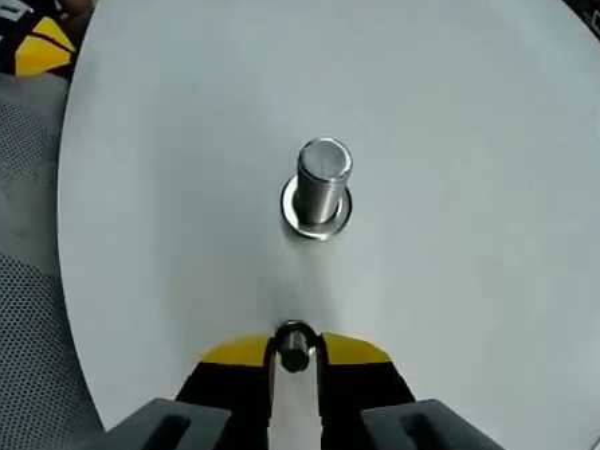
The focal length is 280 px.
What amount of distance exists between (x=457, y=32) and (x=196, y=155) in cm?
29.1

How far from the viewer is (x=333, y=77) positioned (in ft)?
0.619

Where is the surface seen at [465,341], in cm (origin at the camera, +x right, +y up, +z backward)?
(10.2, -7.2, -14.2)

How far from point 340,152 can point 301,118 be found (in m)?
0.094

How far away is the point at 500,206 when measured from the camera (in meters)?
0.166

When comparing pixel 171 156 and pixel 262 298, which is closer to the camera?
pixel 262 298

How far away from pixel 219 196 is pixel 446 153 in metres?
0.154

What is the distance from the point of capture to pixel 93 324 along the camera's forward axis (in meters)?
0.137

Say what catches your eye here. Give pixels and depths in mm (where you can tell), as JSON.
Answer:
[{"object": "threaded stud", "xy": [321, 175], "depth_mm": 95}, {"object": "washer", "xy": [295, 347]}, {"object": "white bench", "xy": [482, 157], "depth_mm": 175}]

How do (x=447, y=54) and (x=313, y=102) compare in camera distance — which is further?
(x=447, y=54)

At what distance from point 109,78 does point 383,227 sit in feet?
0.861

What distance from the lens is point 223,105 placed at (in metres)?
0.180

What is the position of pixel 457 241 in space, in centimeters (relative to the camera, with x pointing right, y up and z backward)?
(9.9, -1.1, -15.9)

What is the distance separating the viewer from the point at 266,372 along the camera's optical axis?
0.078 m

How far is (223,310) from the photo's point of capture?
0.475 ft

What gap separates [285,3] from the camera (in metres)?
0.218

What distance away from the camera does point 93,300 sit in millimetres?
141

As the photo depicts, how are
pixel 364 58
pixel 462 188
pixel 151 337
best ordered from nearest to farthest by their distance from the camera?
1. pixel 151 337
2. pixel 462 188
3. pixel 364 58
